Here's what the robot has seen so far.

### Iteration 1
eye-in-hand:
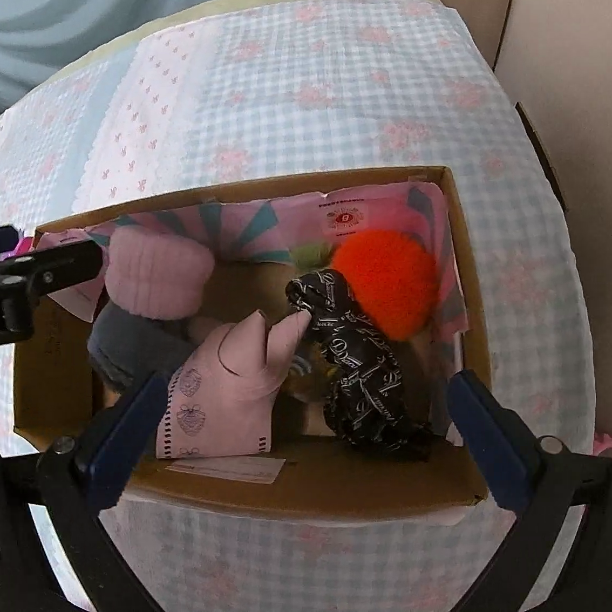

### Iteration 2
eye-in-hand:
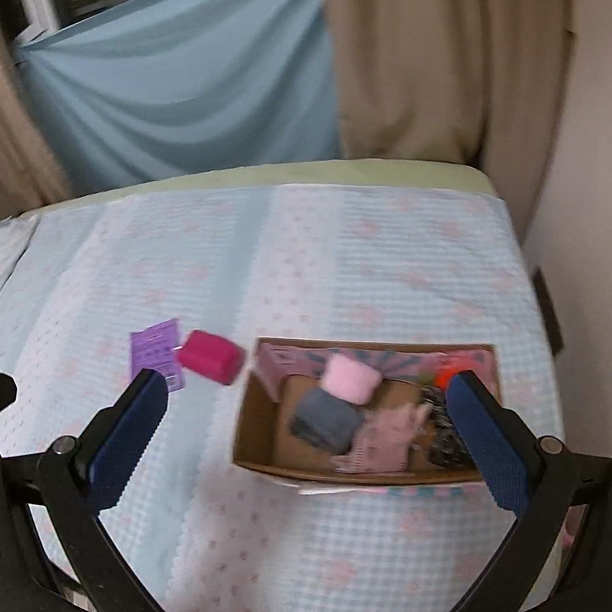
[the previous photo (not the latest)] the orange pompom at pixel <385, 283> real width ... 2.7 inches
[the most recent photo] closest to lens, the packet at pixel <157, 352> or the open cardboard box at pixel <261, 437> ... The open cardboard box
